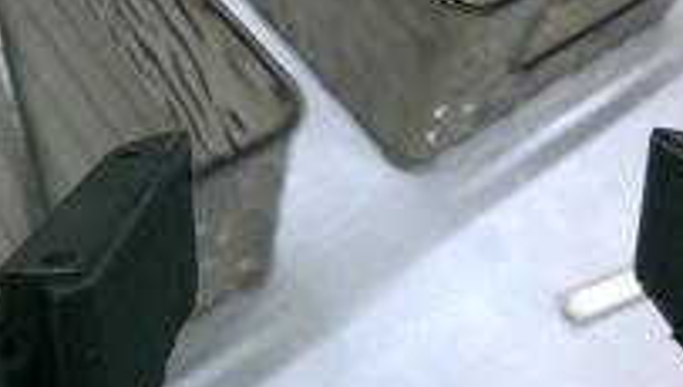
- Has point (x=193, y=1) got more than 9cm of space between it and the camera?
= Yes
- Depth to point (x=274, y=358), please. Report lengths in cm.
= 20.6
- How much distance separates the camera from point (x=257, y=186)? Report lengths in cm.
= 16.4
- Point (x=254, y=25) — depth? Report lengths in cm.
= 26.7
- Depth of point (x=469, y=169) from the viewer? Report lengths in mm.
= 246
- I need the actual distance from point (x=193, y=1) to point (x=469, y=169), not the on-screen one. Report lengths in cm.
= 11.3
